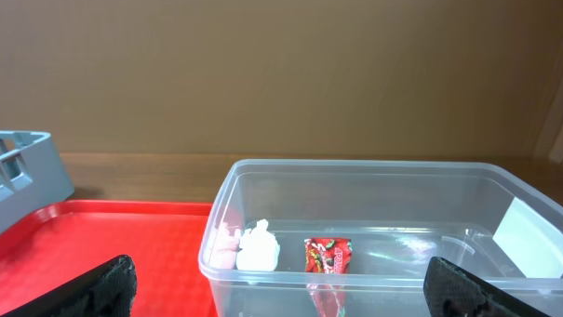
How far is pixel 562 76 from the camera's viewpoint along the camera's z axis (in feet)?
1.832

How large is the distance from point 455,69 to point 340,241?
16.31 inches

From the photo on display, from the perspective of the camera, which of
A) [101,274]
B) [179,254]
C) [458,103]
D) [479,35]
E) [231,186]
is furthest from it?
[458,103]

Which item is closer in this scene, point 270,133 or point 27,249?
point 27,249

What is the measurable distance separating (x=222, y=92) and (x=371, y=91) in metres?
0.287

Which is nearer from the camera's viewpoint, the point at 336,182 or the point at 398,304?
the point at 398,304

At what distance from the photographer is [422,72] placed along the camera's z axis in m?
0.562

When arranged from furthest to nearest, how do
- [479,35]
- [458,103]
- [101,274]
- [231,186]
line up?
1. [458,103]
2. [479,35]
3. [231,186]
4. [101,274]

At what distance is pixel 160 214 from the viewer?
43.5 centimetres

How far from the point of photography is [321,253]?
34.9 centimetres

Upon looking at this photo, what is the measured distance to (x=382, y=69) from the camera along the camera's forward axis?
1.838ft

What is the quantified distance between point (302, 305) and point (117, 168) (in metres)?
0.494

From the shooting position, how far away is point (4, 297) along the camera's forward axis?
0.307 m

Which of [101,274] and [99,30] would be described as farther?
[99,30]

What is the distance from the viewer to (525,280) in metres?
0.206

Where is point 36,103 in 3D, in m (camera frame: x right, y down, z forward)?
(-0.497, -0.111, 0.605)

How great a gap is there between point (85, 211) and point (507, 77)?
75.8 cm

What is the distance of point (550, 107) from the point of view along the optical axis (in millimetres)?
583

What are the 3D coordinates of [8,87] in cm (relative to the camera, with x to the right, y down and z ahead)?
(-54.1, -14.0, 59.2)

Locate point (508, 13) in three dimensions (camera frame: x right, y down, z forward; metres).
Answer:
(0.390, -0.249, 0.516)

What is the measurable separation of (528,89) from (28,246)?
0.847m

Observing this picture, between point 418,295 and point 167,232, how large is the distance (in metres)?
0.314

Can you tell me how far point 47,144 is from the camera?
449mm
